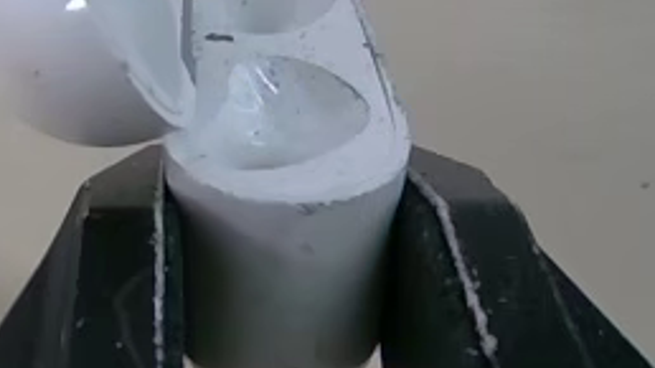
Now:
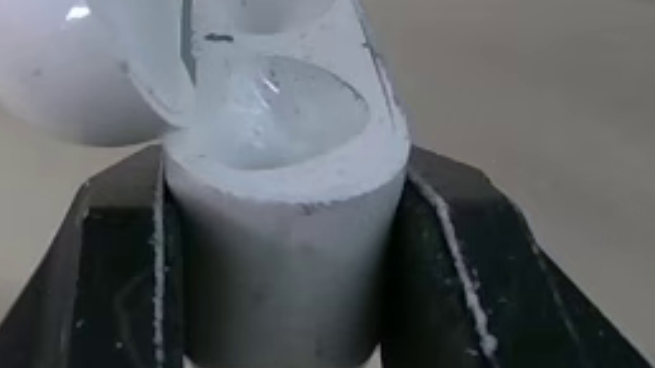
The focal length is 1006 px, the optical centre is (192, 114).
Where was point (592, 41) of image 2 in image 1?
out of view
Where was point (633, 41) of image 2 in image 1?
out of view
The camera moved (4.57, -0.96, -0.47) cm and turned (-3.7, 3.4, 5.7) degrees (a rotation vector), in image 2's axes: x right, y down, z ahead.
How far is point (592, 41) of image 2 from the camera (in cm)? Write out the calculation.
Same point in image 1: out of view, so can't triangulate
Estimated depth ≈ 27.5 cm
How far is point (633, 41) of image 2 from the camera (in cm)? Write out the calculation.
Same point in image 1: out of view, so can't triangulate
Estimated depth ≈ 27.7 cm
